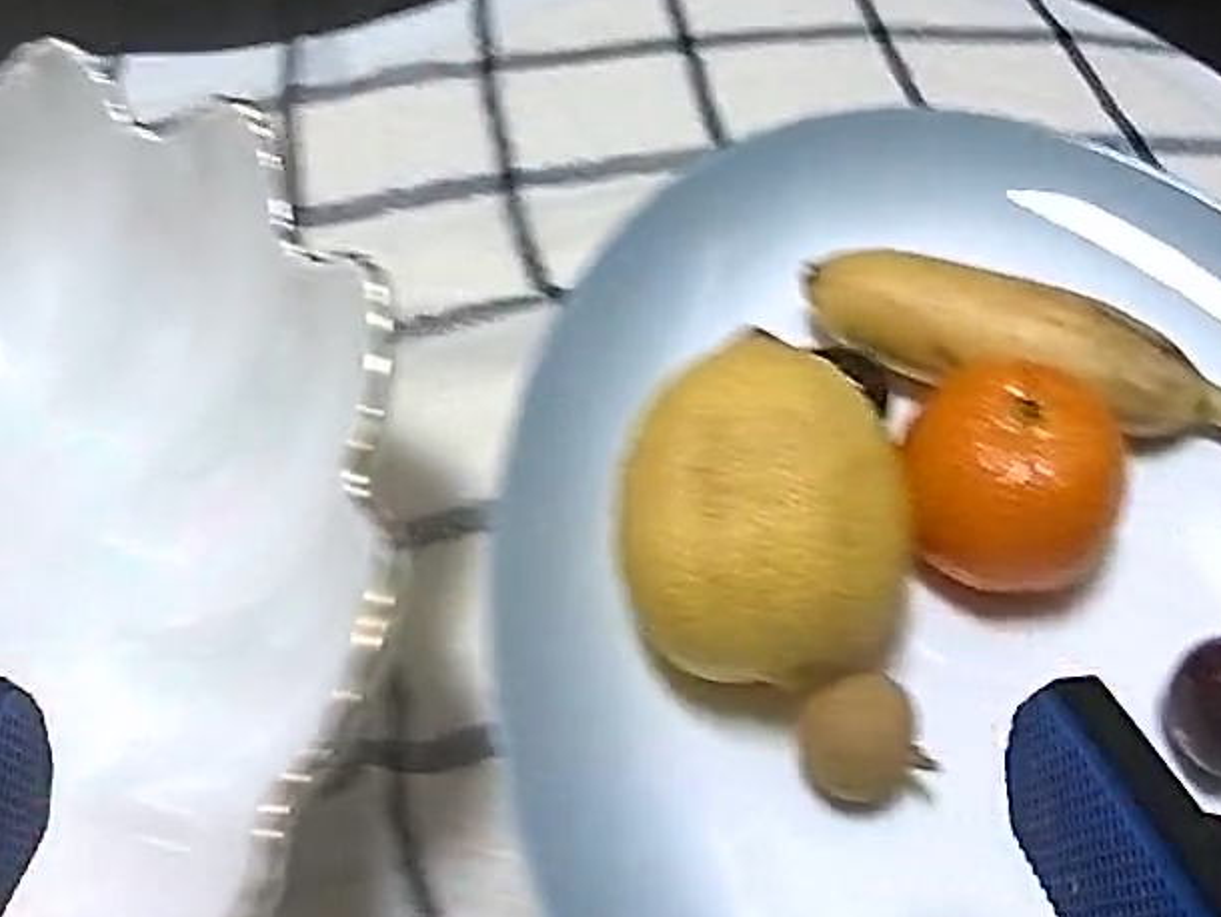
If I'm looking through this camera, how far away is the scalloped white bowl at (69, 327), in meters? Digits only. 0.291
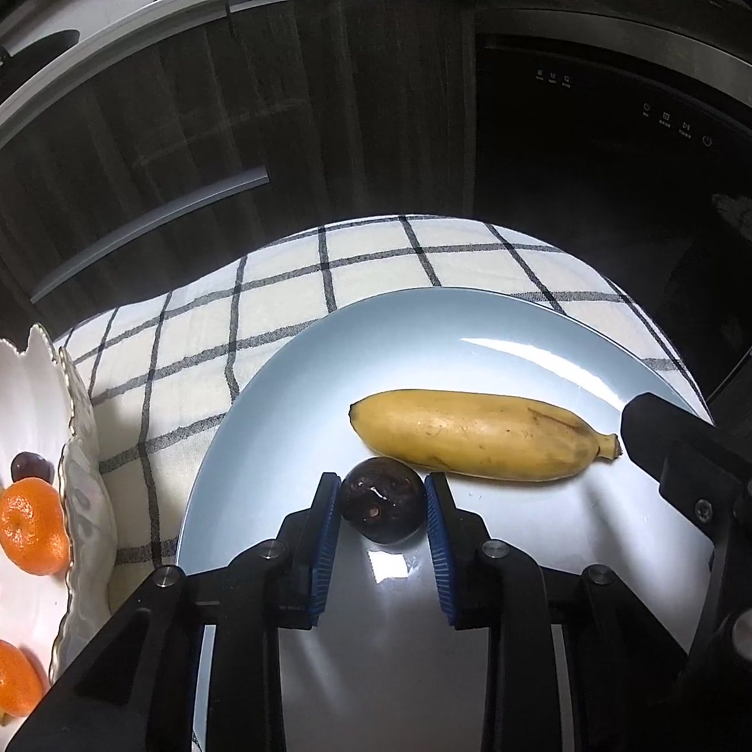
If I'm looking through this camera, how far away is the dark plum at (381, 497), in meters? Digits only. 0.108
